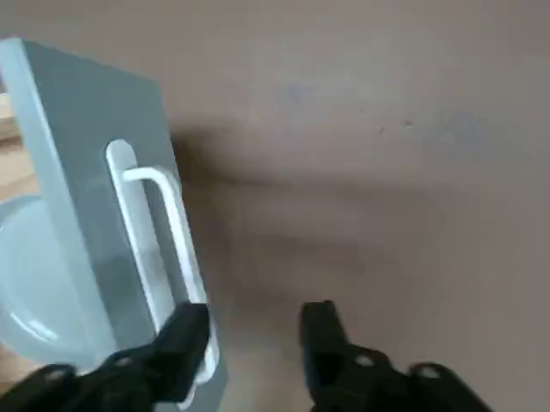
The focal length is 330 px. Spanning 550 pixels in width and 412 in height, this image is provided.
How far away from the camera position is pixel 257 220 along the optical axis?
18.99 inches

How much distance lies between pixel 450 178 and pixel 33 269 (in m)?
0.500

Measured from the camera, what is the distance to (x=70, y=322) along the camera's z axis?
0.349 meters

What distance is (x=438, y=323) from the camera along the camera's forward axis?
1.588ft

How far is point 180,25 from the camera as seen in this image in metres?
0.434

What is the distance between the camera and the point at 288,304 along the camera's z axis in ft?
1.666

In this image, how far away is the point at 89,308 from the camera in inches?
7.44

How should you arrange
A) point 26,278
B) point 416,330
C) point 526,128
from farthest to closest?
1. point 416,330
2. point 526,128
3. point 26,278

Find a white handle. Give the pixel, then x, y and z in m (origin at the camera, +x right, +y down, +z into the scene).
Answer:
(185, 249), at (-0.063, 0.027, 0.227)

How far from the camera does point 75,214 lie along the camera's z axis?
7.04 inches

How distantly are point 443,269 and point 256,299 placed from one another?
27.6 cm

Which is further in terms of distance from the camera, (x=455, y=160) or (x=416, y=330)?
(x=416, y=330)

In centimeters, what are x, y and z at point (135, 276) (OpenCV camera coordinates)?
(-9.5, 4.5, 22.1)

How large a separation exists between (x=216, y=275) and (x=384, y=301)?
0.254m

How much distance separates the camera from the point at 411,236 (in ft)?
1.510

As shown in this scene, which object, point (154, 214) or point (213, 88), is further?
point (213, 88)

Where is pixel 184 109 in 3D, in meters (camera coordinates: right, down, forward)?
(-0.129, -0.139, 0.459)

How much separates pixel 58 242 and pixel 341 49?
381 millimetres
